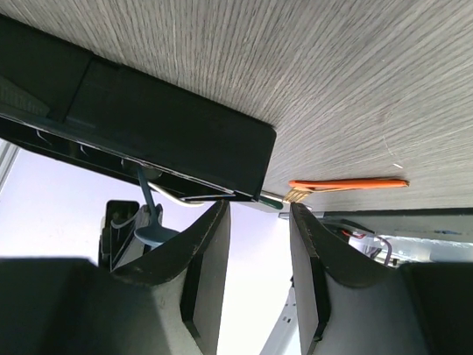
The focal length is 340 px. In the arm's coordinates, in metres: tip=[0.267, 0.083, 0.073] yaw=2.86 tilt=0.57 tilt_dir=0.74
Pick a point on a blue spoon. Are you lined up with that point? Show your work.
Blue spoon: pixel (155, 234)
Where the gripper would land: (300, 82)
Gap right in the picture ≈ -0.090 m
Gap up in the picture ≈ -0.174 m
Picture right, in the arm's axes = (cos(yaw), sin(yaw)) = (cos(2.86), sin(2.86)) = (-0.961, 0.278)
Picture up, in the arm's axes = (-sin(yaw), cos(yaw)) = (-0.278, -0.961)
Move = gap right × picture right + gap up × picture up = -0.090 × (-0.961, 0.278) + (-0.174) × (-0.278, -0.961) = (0.135, 0.142) m
New position = tip + move = (0.267, 0.083) + (0.135, 0.142) = (0.402, 0.225) m
Distance to move = √(0.135² + 0.142²) = 0.196 m
Lined up (within 0.02 m)? 0.196 ≥ 0.02, so no
